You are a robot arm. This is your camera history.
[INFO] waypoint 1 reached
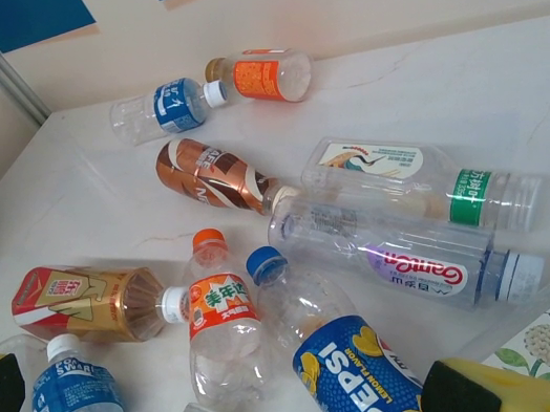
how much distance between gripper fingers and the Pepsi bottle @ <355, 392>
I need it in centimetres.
16.1 cm

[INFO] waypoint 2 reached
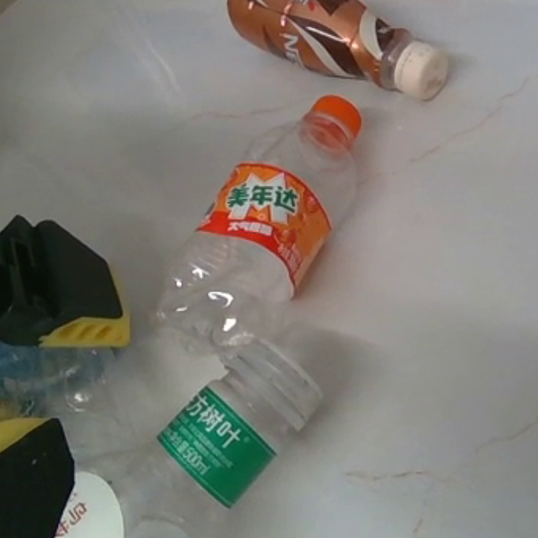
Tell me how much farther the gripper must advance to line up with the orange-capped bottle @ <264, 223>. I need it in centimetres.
18.4 cm

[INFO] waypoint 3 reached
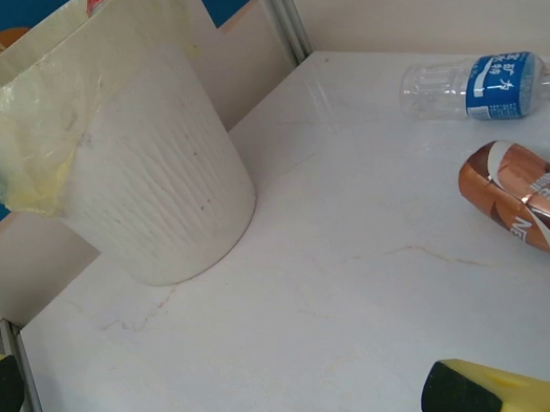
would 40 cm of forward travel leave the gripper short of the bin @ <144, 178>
no

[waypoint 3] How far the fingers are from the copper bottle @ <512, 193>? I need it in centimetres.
32.7 cm

